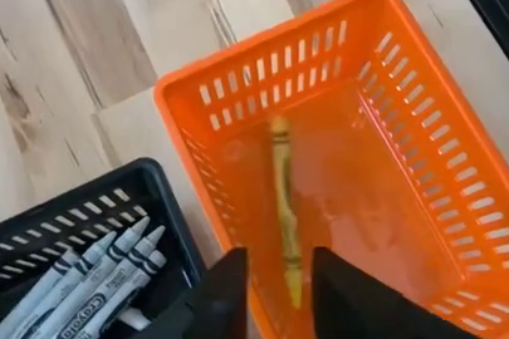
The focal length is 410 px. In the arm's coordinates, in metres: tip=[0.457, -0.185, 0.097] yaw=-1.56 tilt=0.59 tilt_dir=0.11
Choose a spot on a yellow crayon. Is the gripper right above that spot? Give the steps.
Yellow crayon: at (279, 127)
Spot straight below the gripper: (279, 282)
Error right in the picture: about 0.003 m
Error up in the picture: about 0.078 m
Picture right, in the arm's axes = (cos(yaw), sin(yaw)) = (cos(-1.56), sin(-1.56)) = (0.011, -1.000)
Picture up, in the arm's axes = (-sin(yaw), cos(yaw)) = (1.000, 0.011)
Move = error right * picture right + error up * picture up = 0.003 * (0.011, -1.000) + 0.078 * (1.000, 0.011) = (0.078, -0.002) m
Target = tip + move = (0.457, -0.185) + (0.078, -0.002) = (0.535, -0.187) m
Distance to move = sqrt(0.078^2 + (-0.002)^2) = 0.078 m
Lined up (within 0.02 m)? 0.078 >= 0.02, so no
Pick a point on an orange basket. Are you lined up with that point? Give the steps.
Orange basket: at (407, 199)
Spot straight below the gripper: (279, 282)
Error right in the picture: about 0.067 m
Error up in the picture: about 0.041 m
Picture right, in the arm's axes = (cos(yaw), sin(yaw)) = (cos(-1.56), sin(-1.56)) = (0.011, -1.000)
Picture up, in the arm's axes = (-sin(yaw), cos(yaw)) = (1.000, 0.011)
Move = error right * picture right + error up * picture up = 0.067 * (0.011, -1.000) + 0.041 * (1.000, 0.011) = (0.042, -0.067) m
Target = tip + move = (0.457, -0.185) + (0.042, -0.067) = (0.499, -0.252) m
Distance to move = sqrt(0.042^2 + (-0.067)^2) = 0.079 m
Lined up (within 0.02 m)? 0.079 >= 0.02, so no
